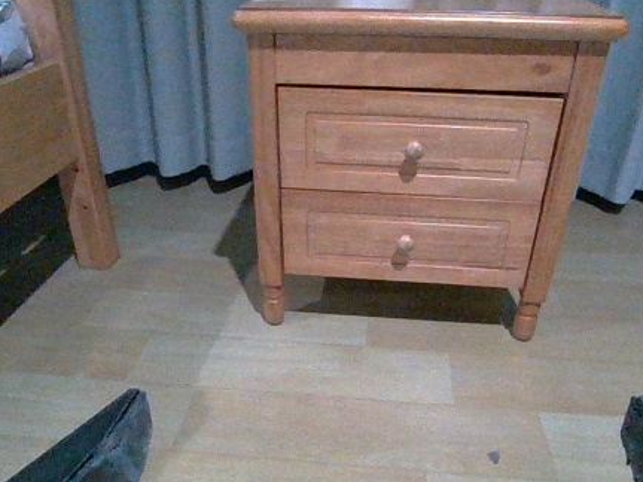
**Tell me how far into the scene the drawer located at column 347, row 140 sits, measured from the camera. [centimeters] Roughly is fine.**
77 centimeters.

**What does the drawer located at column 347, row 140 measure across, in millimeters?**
130 millimeters.

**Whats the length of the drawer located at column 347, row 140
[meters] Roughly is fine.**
0.35 meters.

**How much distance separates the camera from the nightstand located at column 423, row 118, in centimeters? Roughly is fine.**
75 centimeters.

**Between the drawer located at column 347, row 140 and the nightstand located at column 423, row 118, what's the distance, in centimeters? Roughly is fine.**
10 centimeters.

